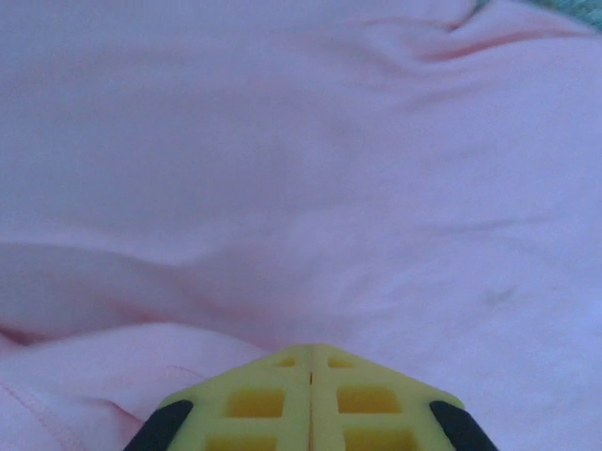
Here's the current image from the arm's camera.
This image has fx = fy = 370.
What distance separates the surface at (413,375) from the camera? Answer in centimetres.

15.3 centimetres or so.

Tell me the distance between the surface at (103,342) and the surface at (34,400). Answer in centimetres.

That's roughly 3.0 centimetres.

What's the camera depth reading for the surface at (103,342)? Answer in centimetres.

I'd say 13.0 centimetres.

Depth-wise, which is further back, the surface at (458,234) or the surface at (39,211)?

The surface at (458,234) is further.

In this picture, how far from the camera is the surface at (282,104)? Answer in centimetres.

The camera is 13.2 centimetres from the surface at (282,104).

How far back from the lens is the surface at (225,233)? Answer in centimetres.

It's about 13.5 centimetres away.

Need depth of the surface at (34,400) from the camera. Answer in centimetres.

I'd estimate 12.7 centimetres.

